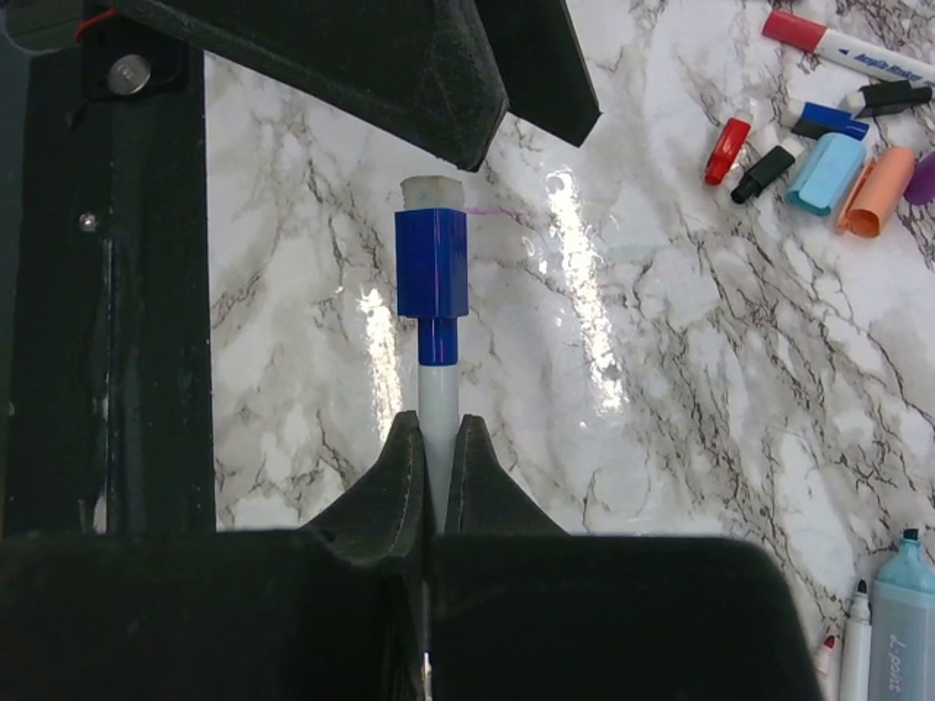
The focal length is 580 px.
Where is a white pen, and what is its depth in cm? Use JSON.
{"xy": [855, 668], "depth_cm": 23.8}
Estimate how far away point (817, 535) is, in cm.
25.8
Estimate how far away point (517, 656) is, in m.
0.030
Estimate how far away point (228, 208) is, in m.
0.341
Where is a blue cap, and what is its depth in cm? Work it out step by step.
Pixel: (829, 171)
Opposite edges: (805, 210), (849, 138)
Size in pixels = sqrt((849 - 805)**2 + (210 - 138)**2) = 84 px
Actual size ~ 4.1 cm
Distance = focal length * actual size / size in pixels = 580 * 4.1 / 84 = 28.3 cm
